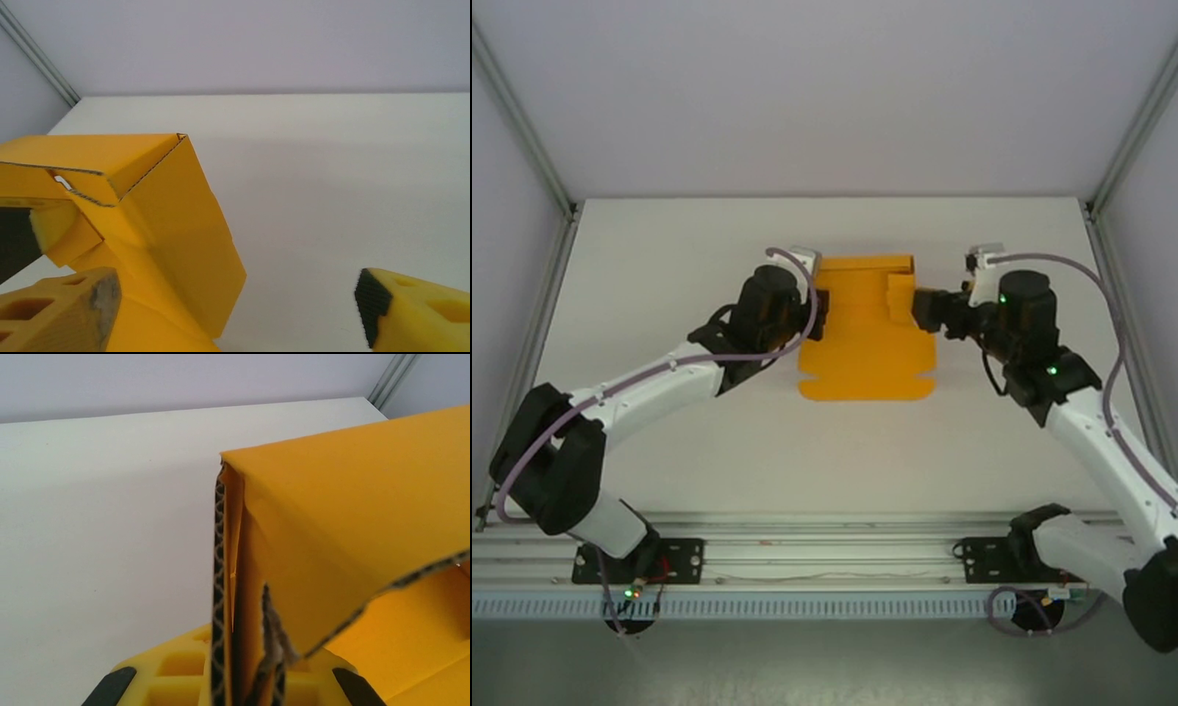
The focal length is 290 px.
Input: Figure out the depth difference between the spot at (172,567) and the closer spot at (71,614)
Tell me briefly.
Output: Depth difference is 4.9 cm.
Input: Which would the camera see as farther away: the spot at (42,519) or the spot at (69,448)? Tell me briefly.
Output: It's the spot at (69,448).
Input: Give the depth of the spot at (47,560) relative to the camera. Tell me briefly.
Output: 28.6 cm.
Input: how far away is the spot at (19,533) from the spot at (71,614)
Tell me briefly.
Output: roughly 11.0 cm
